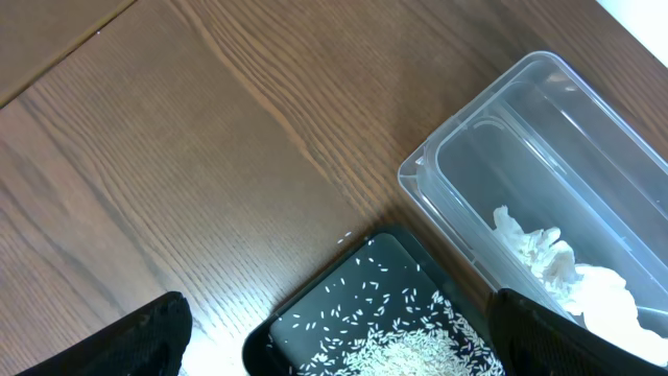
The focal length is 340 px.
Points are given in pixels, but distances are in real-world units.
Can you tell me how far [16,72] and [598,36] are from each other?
2.118 feet

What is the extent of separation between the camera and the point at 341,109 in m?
0.364

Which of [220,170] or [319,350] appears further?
[220,170]

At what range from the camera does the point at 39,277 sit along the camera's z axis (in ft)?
1.134

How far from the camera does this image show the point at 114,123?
365mm

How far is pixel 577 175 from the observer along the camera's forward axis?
1.156ft

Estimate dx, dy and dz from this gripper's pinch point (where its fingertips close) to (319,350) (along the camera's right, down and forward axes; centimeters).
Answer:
(-1.5, 12.4, 23.5)

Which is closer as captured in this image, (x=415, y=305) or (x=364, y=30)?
(x=415, y=305)

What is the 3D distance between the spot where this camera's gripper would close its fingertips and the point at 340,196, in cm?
25.9

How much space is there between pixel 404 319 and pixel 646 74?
0.370 m

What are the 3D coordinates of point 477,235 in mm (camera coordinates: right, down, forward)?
(141, 46, 337)

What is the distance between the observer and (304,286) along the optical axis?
342mm

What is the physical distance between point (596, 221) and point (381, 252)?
225mm

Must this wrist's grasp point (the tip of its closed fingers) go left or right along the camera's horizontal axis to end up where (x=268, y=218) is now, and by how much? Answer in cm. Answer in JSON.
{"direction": "left", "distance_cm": 6.9}

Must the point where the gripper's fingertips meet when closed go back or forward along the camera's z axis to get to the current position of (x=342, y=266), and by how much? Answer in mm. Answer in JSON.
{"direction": "forward", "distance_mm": 244}

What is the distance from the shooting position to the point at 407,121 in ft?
1.186

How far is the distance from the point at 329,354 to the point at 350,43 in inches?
12.82

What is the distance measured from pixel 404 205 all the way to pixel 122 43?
0.359 metres

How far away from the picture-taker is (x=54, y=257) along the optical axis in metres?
0.348

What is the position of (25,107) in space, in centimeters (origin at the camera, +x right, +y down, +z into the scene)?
(-34.1, -9.0, 36.8)

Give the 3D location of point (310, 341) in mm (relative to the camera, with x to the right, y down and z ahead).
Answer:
(-25, 149, 331)

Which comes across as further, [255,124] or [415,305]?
[255,124]

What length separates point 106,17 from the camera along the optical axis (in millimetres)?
379

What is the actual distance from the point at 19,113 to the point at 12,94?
23 millimetres

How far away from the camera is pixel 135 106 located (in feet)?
1.203
